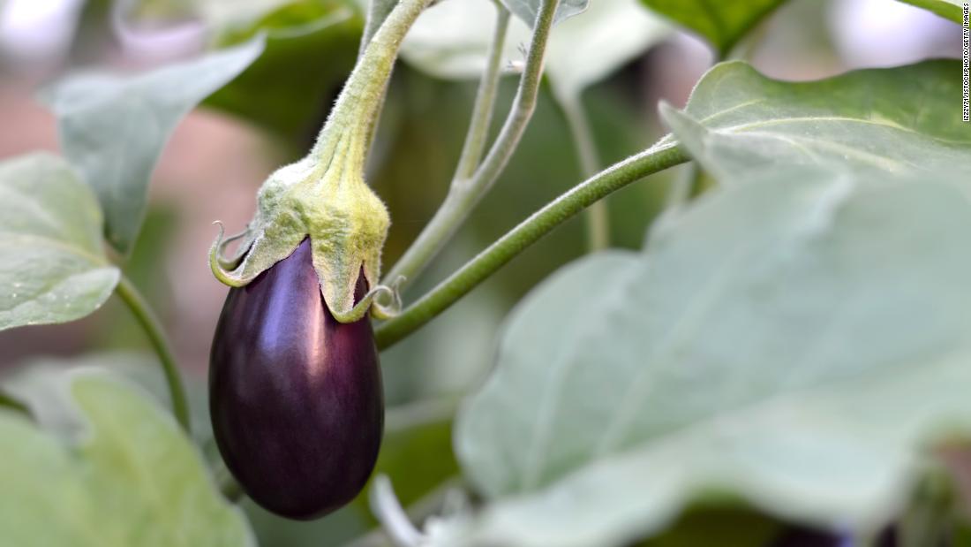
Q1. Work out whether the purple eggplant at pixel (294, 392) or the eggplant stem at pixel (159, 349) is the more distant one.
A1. Of the pair the purple eggplant at pixel (294, 392) and the eggplant stem at pixel (159, 349), the one farther out is the eggplant stem.

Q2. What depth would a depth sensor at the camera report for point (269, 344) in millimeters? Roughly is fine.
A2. The camera sees point (269, 344) at a depth of 452 mm.

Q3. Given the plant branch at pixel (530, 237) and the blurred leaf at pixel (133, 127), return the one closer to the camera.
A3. Between the plant branch at pixel (530, 237) and the blurred leaf at pixel (133, 127), the one closer to the camera is the plant branch.

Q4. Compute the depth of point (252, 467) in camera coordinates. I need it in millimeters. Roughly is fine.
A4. Judging by eye, point (252, 467) is 461 mm from the camera.

